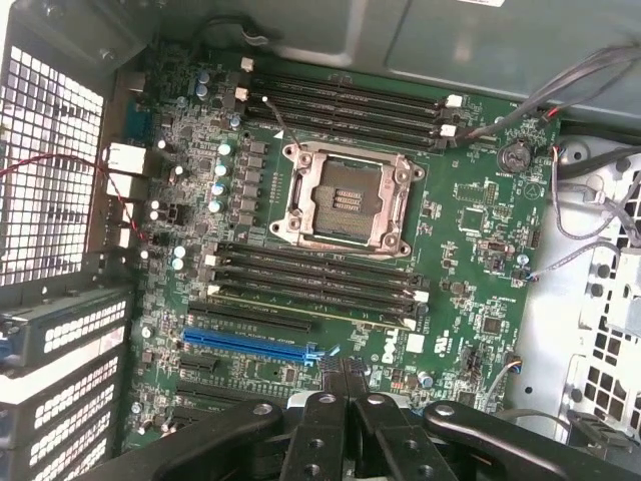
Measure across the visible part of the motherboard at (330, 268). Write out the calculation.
Actual span ≈ 28.8 cm
Opposite edges: (139, 245), (525, 293)
Span in pixels = √((525 − 139)² + (293 − 245)²) = 389 px
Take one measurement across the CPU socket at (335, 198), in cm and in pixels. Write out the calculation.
Actual span ≈ 8.3 cm
Opposite edges: (290, 192), (404, 209)
Span in pixels = √((404 − 290)² + (209 − 192)²) = 115 px
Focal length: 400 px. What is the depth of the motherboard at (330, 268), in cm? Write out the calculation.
Depth = focal length × actual span ÷ span in pixels = 400 × 28.8 ÷ 389 = 29.6 cm
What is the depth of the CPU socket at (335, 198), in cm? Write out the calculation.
Depth = focal length × actual span ÷ span in pixels = 400 × 8.3 ÷ 115 = 28.9 cm
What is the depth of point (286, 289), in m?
0.289
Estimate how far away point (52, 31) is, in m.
0.184
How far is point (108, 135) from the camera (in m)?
0.258
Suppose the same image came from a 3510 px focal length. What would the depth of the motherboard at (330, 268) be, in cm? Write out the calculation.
Depth = focal length × actual span ÷ span in pixels = 3510 × 28.8 ÷ 389 = 259.9 cm
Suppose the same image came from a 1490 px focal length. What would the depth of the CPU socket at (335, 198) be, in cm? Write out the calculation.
Depth = focal length × actual span ÷ span in pixels = 1490 × 8.3 ÷ 115 = 107.5 cm
